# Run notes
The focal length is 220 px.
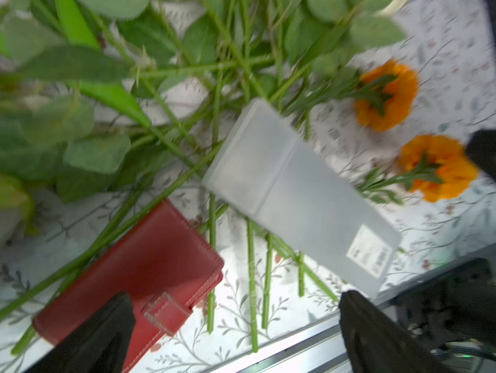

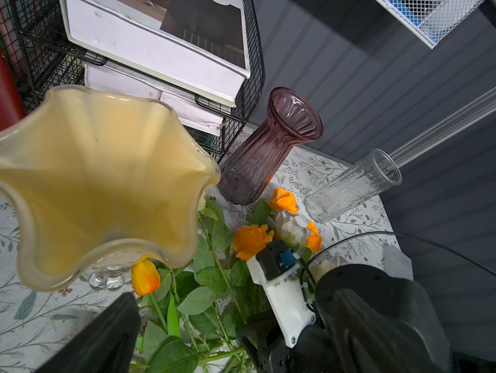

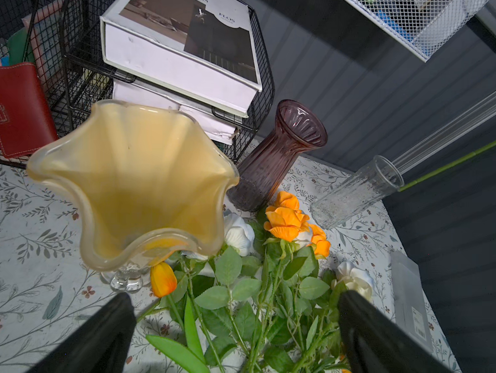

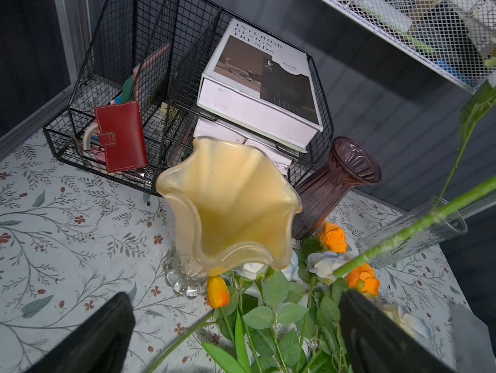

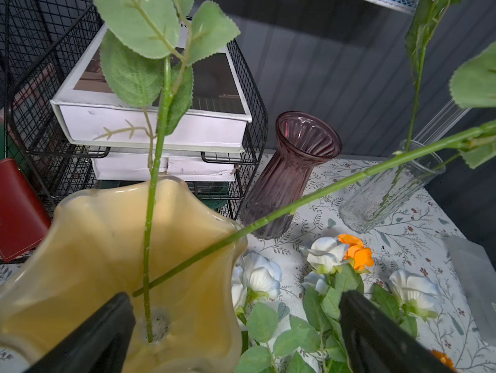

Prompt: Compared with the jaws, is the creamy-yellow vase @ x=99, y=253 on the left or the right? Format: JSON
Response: {"value": "left"}

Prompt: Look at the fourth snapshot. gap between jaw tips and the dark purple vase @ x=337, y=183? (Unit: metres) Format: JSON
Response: {"value_m": 0.341}

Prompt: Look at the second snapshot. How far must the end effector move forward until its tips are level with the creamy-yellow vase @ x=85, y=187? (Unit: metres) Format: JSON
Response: {"value_m": 0.118}

